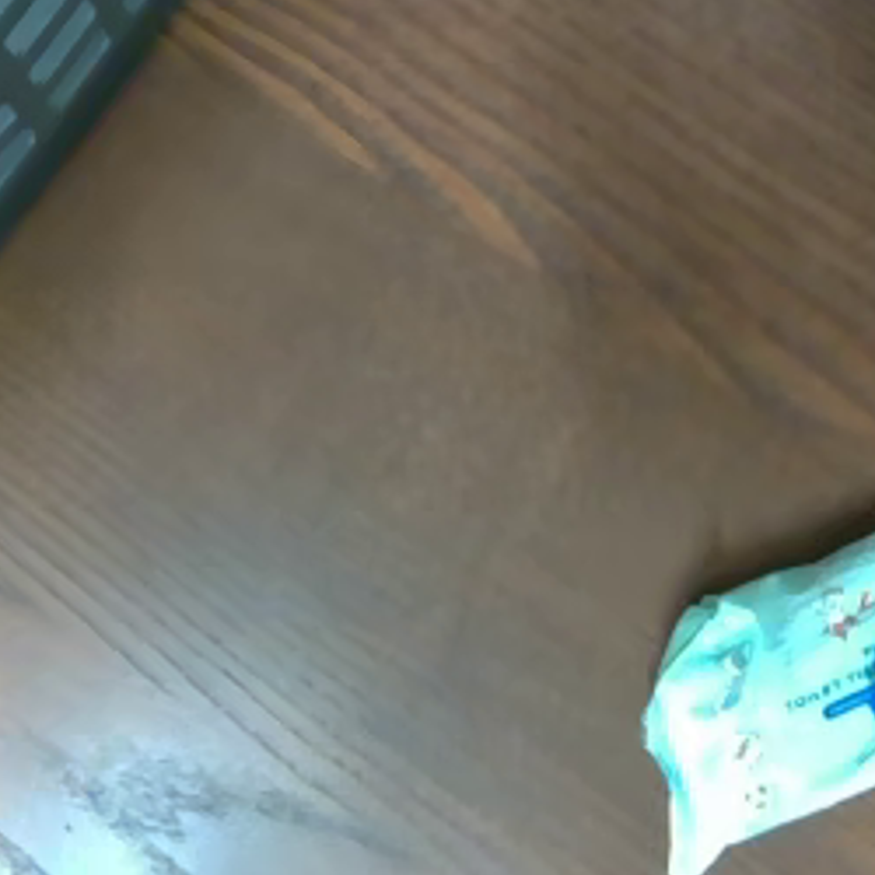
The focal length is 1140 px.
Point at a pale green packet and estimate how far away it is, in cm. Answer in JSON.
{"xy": [768, 750], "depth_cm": 32.6}
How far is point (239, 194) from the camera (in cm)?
38.0
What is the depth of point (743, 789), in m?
0.328
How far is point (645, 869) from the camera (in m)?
0.360
